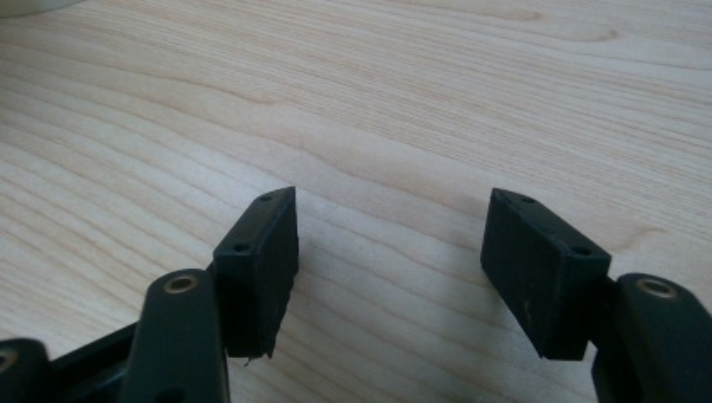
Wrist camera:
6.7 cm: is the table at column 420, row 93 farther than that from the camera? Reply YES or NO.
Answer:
YES.
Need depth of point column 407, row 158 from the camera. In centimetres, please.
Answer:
Around 12.9 cm.
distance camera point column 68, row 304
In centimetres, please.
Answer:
Around 10.6 cm.
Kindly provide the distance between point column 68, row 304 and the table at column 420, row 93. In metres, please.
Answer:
Around 0.137 m.
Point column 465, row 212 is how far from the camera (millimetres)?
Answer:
Around 119 mm.
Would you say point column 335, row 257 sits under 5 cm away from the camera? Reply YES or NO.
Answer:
NO.
